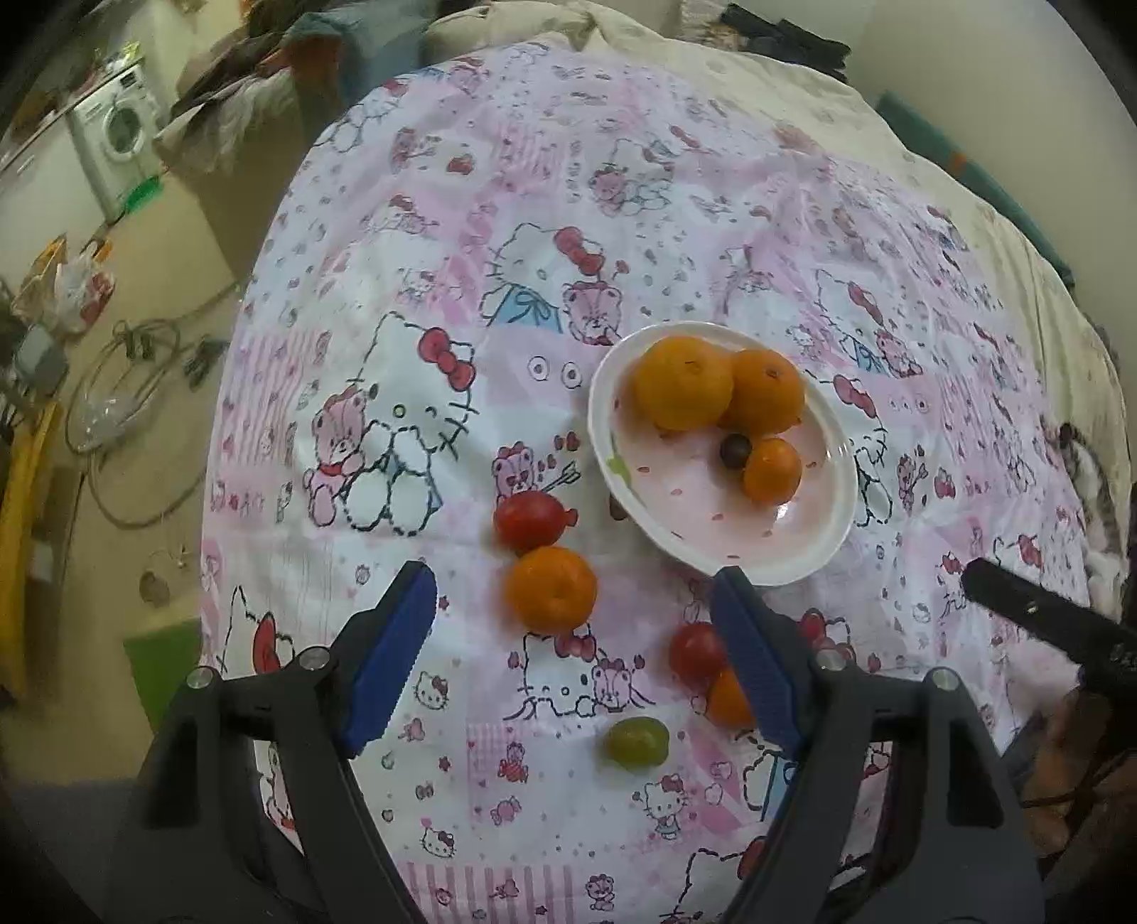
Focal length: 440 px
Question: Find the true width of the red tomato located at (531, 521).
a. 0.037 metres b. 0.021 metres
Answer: a

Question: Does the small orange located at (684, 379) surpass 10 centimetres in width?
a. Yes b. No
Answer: b

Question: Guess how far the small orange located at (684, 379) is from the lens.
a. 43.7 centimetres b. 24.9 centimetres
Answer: b

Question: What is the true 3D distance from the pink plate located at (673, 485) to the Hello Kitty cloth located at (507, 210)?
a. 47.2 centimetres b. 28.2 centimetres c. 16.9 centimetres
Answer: b

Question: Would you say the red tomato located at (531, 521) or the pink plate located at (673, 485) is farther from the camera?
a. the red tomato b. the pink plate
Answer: b

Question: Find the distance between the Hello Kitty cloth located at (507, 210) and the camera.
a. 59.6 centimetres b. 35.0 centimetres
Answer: b

